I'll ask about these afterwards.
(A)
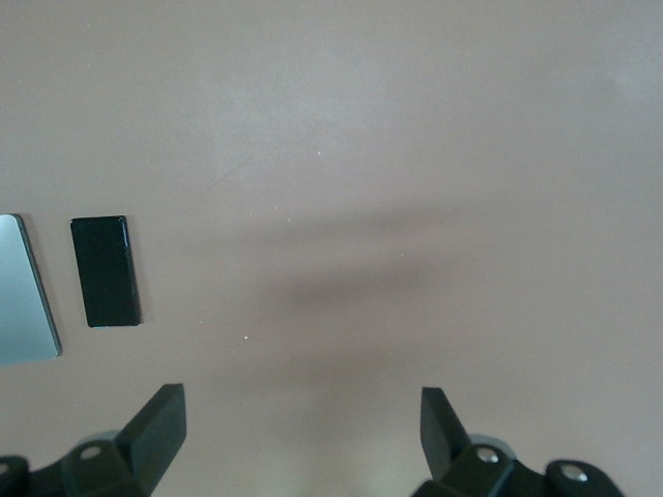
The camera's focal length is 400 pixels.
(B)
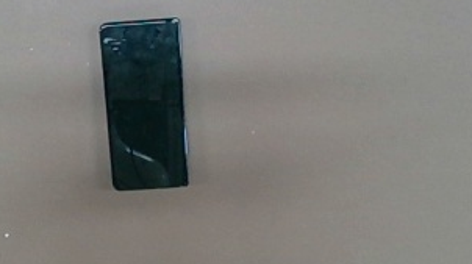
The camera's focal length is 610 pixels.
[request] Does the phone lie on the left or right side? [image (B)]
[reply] left
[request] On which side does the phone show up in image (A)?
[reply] left
